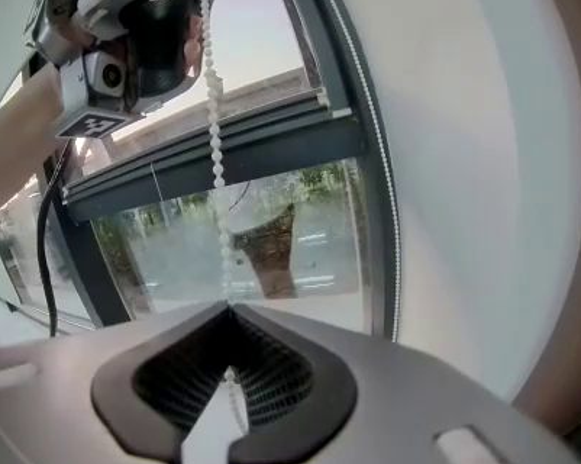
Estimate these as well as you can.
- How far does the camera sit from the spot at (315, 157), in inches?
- That's 15.1 in.
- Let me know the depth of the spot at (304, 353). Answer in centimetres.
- 7.1 cm or so.
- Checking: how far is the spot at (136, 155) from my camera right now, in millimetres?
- Its depth is about 396 mm.
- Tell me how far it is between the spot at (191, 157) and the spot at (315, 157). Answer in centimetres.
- Looks like 24.1 cm.
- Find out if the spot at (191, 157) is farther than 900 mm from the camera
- No
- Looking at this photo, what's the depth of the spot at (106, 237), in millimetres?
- I'd estimate 566 mm.
